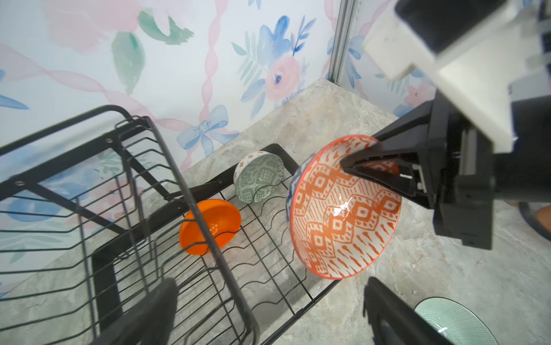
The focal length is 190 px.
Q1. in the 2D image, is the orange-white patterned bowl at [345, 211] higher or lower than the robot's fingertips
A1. higher

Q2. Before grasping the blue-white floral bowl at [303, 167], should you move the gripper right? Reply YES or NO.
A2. YES

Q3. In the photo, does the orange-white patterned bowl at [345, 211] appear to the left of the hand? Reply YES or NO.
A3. NO

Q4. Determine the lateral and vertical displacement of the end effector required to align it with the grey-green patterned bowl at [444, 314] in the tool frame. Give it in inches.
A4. 10.5 in right, 8.5 in down

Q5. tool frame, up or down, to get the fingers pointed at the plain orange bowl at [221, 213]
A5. down

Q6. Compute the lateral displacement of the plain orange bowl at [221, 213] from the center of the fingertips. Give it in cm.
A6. 9.0 cm left

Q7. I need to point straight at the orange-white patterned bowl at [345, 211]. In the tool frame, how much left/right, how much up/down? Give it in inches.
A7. 3.3 in right, 1.5 in down

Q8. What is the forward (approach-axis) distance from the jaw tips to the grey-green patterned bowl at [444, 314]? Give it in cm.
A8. 10.8 cm

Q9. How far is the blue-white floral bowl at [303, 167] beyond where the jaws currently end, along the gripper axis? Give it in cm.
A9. 9.9 cm

